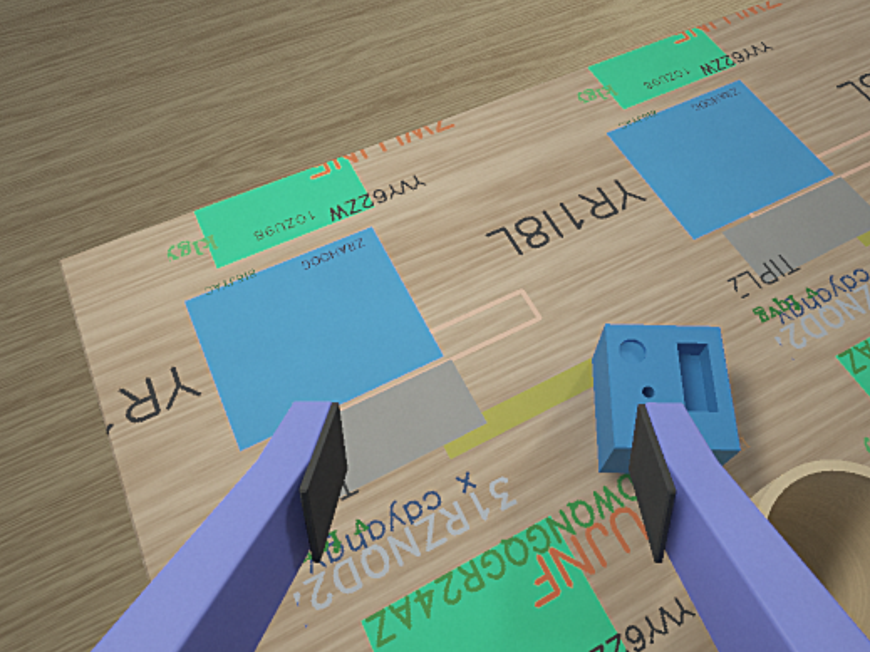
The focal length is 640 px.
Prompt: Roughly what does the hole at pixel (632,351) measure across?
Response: 0.014m

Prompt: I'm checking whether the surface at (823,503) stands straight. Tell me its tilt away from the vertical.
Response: 7°

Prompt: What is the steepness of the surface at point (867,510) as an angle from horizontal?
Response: 87°

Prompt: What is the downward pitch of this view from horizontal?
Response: 61°

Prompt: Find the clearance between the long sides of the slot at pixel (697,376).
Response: 0.016m

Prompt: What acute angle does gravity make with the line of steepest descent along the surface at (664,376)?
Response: 90°

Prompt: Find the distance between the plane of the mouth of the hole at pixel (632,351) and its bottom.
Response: 0.003m

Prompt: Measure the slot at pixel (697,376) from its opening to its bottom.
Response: 0.014m

